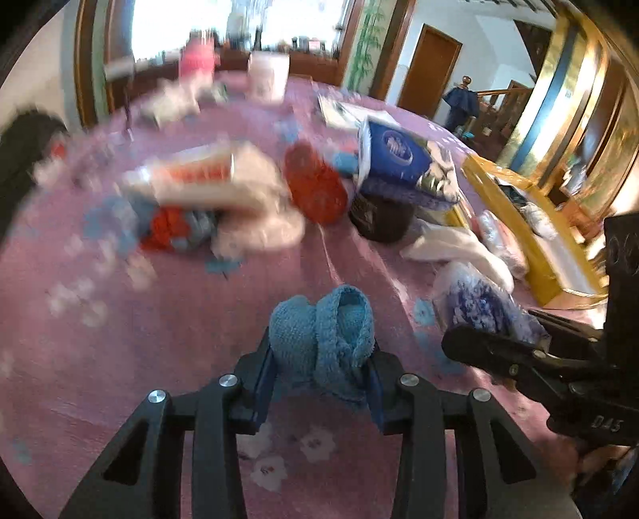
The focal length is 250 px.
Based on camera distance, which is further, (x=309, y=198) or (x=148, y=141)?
(x=148, y=141)

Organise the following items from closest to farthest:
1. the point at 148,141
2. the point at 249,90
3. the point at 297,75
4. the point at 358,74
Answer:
the point at 148,141 < the point at 249,90 < the point at 297,75 < the point at 358,74

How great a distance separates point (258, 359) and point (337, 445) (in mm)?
67

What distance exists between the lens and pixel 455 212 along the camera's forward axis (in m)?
0.204

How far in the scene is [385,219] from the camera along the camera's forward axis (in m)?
0.189

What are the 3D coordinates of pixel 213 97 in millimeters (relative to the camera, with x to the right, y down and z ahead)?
(-202, -329, 353)

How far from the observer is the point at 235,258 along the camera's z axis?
0.512ft

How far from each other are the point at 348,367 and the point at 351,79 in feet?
4.697

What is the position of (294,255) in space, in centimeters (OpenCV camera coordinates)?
(-1.8, -1.0, 17.8)

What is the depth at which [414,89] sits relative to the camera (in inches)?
136.99

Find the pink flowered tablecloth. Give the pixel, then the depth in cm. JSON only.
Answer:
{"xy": [180, 339], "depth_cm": 12.3}

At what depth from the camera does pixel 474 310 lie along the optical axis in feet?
0.336

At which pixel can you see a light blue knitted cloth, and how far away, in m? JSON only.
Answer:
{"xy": [320, 323], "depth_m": 0.093}

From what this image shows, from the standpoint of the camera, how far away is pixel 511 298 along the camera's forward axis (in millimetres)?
98

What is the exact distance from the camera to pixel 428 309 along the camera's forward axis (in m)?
0.170

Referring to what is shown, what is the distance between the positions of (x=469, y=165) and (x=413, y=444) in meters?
0.460

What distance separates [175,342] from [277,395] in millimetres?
66

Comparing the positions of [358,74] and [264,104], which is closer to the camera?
[264,104]

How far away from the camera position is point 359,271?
179 millimetres

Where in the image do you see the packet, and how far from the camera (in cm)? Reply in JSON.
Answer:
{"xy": [479, 304], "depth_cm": 10.2}
